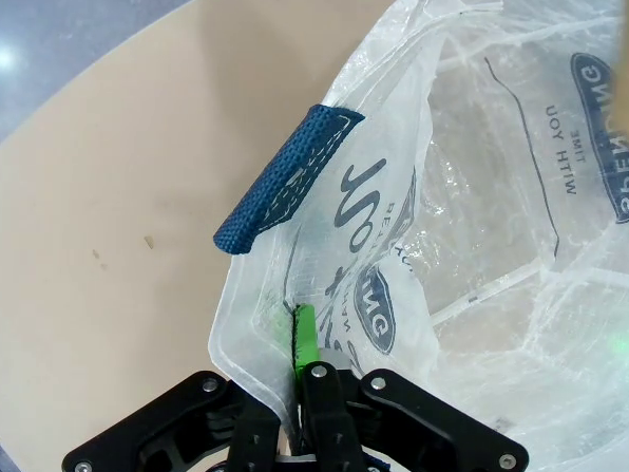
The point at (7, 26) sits 107.7 centimeters from the camera.
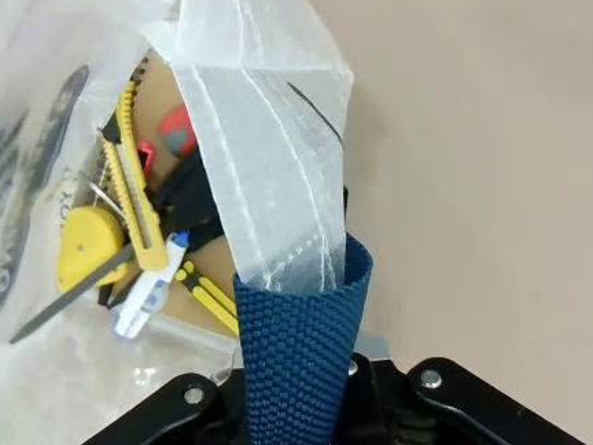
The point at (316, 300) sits 7.4 centimeters from the camera.
